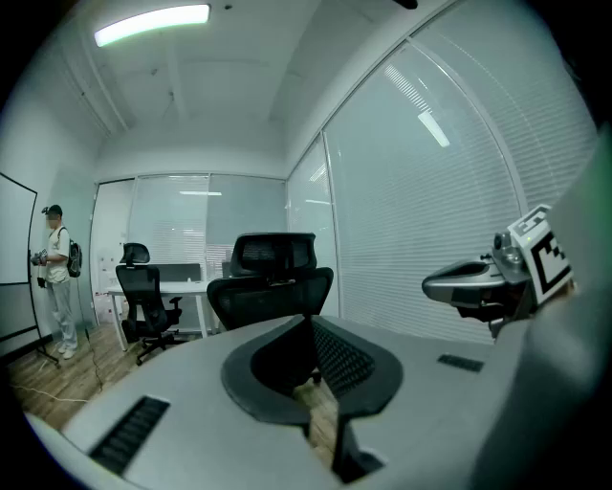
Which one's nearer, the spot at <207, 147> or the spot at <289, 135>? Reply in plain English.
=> Of the spot at <289, 135> and the spot at <207, 147>, the one nearer the lens is the spot at <207, 147>.
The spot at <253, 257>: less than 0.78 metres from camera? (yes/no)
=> yes
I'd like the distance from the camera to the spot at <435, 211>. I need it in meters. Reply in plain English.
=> In camera coordinates, the spot at <435, 211> has a depth of 0.55 metres.
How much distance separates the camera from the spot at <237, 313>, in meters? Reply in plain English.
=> The depth of the spot at <237, 313> is 0.49 metres.
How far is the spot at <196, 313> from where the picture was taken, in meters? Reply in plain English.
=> The distance between the lens and the spot at <196, 313> is 1.70 metres.
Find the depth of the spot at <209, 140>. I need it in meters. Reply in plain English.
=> The camera is separated from the spot at <209, 140> by 1.92 metres.
